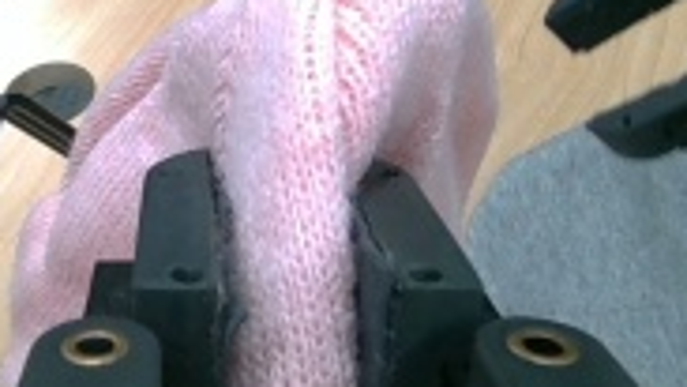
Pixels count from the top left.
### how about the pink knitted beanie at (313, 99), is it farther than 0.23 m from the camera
No

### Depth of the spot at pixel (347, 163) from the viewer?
0.095 m

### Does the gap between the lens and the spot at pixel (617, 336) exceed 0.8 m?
No

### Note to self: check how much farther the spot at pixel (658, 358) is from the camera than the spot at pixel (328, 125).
0.238 m

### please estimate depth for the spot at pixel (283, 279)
0.087 m

